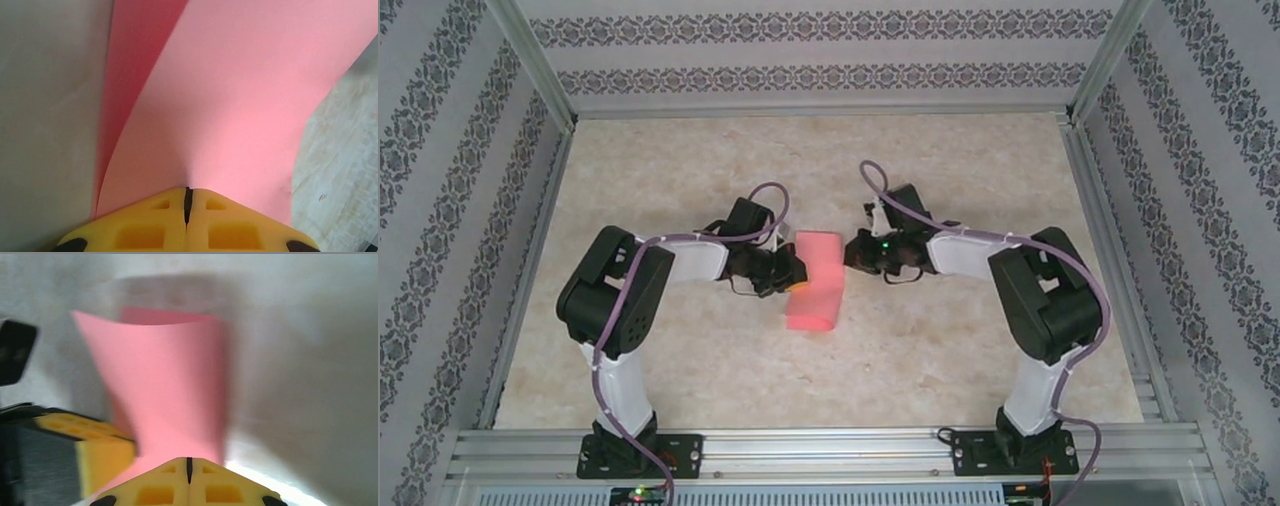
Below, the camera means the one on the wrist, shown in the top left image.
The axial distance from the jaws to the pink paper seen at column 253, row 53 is 0.006 m.
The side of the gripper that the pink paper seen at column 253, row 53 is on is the right.
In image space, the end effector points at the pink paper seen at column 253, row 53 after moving up.
